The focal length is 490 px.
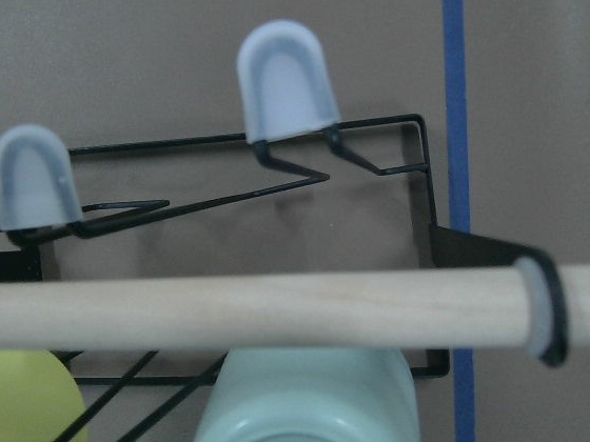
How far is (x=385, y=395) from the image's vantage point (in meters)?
0.128

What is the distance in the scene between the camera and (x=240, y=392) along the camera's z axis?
122mm

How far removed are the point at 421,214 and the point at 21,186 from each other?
194mm

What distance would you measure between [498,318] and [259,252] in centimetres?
19.6

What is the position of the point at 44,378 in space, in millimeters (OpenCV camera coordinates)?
(-98, 62, 189)

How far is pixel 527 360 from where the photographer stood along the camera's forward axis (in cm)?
25.1

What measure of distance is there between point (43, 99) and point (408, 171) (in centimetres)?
21.6

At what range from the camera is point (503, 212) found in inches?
9.95

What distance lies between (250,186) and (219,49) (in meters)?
0.079

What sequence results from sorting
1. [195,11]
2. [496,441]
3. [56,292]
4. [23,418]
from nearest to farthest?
[56,292]
[23,418]
[496,441]
[195,11]

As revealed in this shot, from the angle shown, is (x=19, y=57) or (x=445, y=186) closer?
(x=445, y=186)

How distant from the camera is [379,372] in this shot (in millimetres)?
138

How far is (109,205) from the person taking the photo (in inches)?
11.07

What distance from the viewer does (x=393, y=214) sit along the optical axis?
0.854 feet

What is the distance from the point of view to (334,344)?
0.289 ft

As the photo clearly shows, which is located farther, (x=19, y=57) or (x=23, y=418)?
(x=19, y=57)

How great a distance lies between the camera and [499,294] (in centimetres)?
8.2

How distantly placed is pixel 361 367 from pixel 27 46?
0.279 meters

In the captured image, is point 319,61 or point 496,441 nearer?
point 319,61

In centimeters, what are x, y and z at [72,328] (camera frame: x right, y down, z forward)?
(-4.3, 2.1, 9.3)

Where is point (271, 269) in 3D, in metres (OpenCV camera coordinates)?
(-0.013, 0.027, 0.269)

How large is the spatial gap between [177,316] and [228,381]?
0.170ft

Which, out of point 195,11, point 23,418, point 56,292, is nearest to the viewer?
point 56,292
